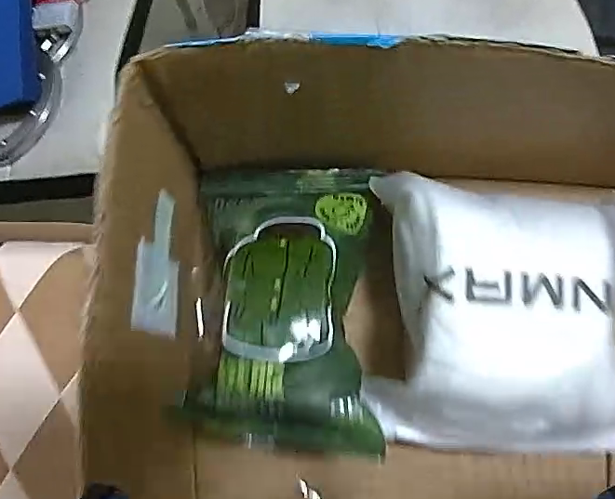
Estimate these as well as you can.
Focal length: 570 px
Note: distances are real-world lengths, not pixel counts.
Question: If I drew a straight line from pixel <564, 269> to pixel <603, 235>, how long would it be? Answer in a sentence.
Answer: It comes to 2.7 centimetres.

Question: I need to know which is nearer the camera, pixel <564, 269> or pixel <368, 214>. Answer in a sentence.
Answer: Pixel <564, 269> sits closer.

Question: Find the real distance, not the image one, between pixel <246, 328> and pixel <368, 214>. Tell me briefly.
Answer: About 7.3 centimetres.

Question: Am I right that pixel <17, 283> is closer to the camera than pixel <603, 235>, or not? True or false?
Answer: False.

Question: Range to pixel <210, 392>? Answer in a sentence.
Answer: Its depth is about 20.4 centimetres.

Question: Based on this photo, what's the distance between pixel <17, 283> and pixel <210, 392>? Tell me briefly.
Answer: Around 13.8 centimetres, point to point.

